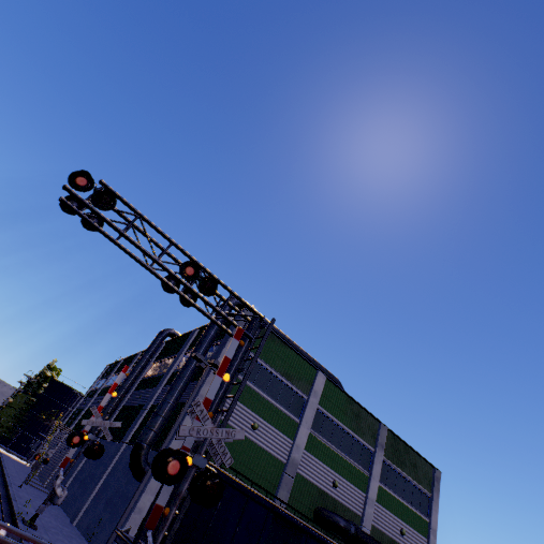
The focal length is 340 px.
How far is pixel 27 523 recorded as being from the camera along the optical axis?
15.4 m

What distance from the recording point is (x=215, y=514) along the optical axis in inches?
604

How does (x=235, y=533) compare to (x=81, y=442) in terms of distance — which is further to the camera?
(x=81, y=442)

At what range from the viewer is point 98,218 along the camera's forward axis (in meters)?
11.2

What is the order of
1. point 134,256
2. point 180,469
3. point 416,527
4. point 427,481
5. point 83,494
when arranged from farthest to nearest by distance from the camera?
point 427,481
point 416,527
point 83,494
point 134,256
point 180,469

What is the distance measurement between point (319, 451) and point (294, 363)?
6328 millimetres

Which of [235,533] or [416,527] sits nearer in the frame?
[235,533]

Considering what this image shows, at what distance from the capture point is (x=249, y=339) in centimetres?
1259

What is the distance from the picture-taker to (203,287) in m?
11.4

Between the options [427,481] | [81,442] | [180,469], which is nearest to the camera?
[180,469]

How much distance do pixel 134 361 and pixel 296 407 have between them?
2489 cm

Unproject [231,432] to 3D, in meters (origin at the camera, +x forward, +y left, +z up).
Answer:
(9.83, 1.13, -4.49)

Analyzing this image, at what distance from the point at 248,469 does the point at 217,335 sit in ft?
27.9

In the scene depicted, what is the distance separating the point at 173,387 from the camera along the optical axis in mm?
21753

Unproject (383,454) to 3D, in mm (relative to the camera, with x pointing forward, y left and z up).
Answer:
(29265, -9206, -15137)

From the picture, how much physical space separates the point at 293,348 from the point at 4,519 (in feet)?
59.0

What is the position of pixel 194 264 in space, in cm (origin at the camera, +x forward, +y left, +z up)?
(1130, 254, 20)

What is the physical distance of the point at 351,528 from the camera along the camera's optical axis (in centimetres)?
2351

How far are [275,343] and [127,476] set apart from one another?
40.2 ft

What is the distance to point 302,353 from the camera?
28.5 meters

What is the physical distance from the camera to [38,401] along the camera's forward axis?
2592 inches

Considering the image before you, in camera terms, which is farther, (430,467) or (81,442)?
(430,467)

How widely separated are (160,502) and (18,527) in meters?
11.3
